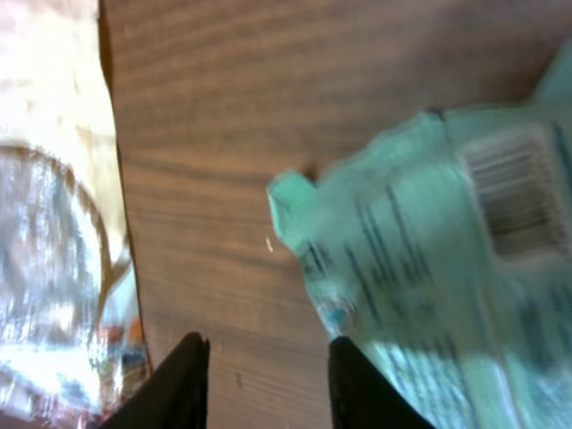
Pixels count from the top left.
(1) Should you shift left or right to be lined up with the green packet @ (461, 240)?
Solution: I'm going with right.
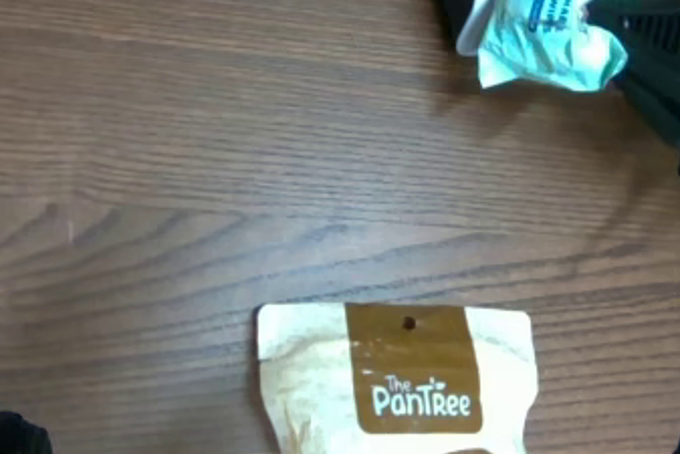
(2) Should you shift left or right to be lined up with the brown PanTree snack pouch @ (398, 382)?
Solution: I'm going with right.
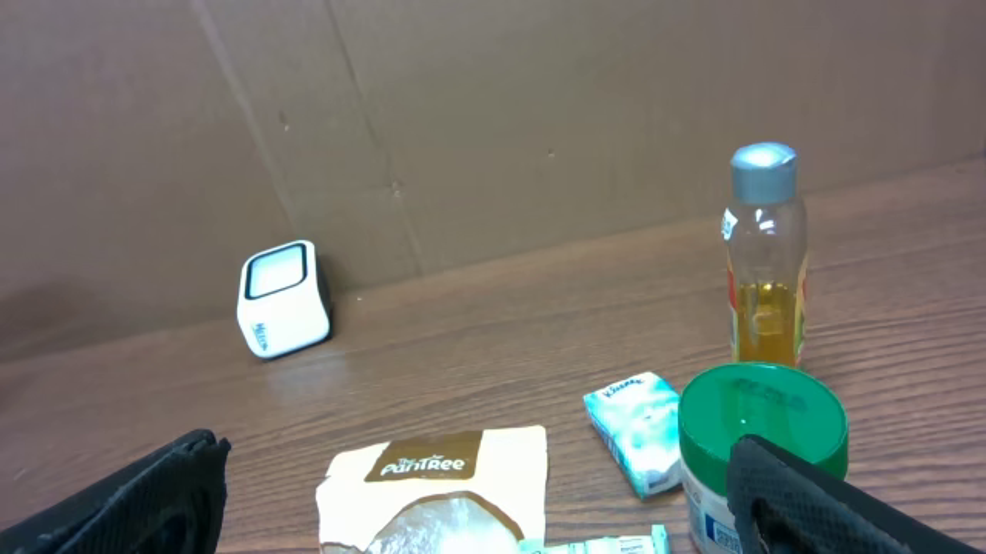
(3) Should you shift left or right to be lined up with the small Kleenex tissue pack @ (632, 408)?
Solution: I'm going with right.
